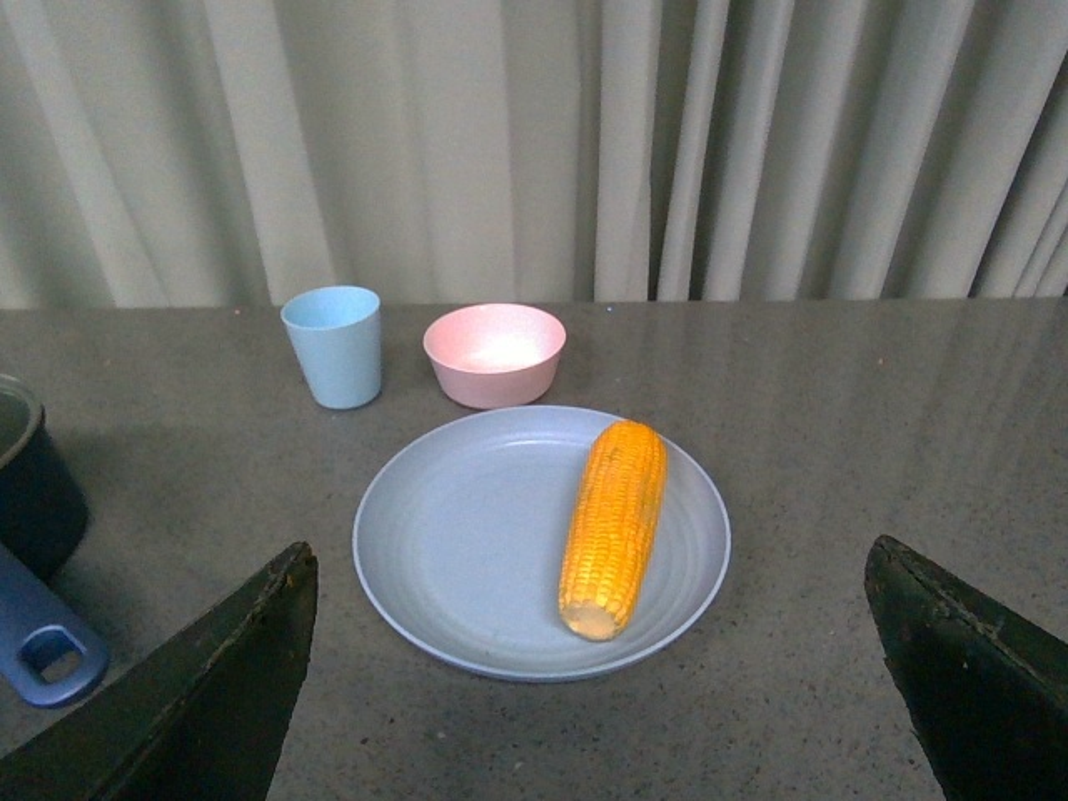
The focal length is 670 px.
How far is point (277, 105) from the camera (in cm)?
59.1
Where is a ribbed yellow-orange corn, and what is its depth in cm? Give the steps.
Position in the image: (624, 476)
Edges: (571, 521), (652, 539)
Span in pixels = sqrt((652 - 571)**2 + (539 - 521)**2) = 83 px
True span ~ 4.7 cm
Distance from the camera = focal length * true span / span in pixels = 670 * 4.7 / 83 = 37.9 cm
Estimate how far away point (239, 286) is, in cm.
74.4
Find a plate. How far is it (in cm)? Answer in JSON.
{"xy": [461, 524], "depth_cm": 43.0}
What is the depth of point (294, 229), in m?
0.665
